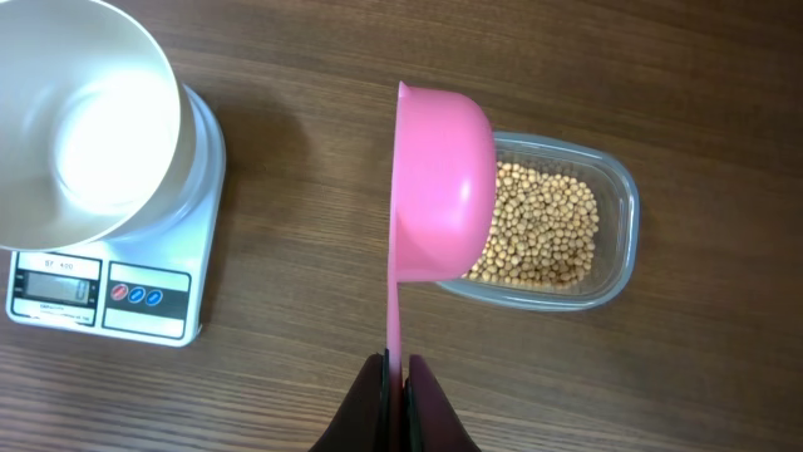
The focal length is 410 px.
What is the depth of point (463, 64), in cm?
37.0
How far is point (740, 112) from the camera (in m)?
0.38
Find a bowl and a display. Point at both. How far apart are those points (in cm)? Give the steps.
Bowl: at (553, 156), depth ~ 29.8 cm
Display: at (48, 286), depth ~ 32.4 cm
Offset in the image plane ~ 40.9 cm
Depth offset = 32.4 - 29.8 = 2.6 cm
Total distance = sqrt(offset in the image plane**2 + depth offset**2) = sqrt(40.9**2 + 2.6**2) = 41.0 cm
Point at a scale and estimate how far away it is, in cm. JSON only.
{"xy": [116, 288], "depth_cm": 32.5}
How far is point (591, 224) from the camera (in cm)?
32.2
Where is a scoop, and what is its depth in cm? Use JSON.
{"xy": [444, 155], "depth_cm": 12.5}
